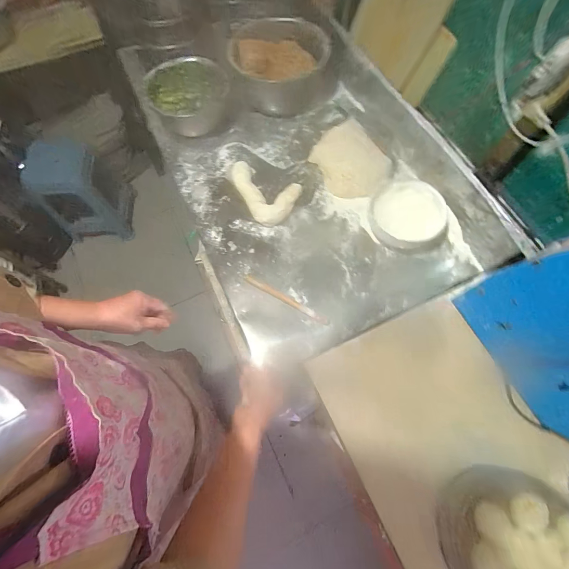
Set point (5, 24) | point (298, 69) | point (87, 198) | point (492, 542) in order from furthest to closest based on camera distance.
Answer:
point (87, 198)
point (5, 24)
point (298, 69)
point (492, 542)

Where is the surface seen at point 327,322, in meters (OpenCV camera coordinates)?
(0.102, 0.091, 0.675)

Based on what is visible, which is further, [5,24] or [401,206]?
[5,24]

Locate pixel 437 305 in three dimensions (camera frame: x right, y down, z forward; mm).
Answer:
(372, 54, 701)

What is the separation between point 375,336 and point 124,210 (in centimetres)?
157.7

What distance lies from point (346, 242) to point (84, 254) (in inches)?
64.09

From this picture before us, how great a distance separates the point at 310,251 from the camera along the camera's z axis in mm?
746

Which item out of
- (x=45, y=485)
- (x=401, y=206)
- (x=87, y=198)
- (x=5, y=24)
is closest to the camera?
(x=45, y=485)

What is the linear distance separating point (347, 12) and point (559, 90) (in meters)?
0.847

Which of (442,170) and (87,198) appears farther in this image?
(87,198)

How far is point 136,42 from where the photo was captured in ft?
2.851

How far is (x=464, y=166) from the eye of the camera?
0.747 metres

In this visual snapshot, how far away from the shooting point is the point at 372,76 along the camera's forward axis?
2.973 feet

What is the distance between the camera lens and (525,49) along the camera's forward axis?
0.593m

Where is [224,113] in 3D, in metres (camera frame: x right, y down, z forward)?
(-0.182, -0.522, 0.929)

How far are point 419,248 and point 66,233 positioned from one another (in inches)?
68.97

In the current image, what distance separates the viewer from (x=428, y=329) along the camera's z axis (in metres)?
0.669

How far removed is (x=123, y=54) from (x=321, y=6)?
0.657 m

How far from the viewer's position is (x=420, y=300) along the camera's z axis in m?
0.707

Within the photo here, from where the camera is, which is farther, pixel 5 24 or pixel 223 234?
pixel 5 24

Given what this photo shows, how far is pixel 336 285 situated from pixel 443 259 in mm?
303

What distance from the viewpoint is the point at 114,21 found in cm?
87.0

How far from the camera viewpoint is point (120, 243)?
1.734 meters
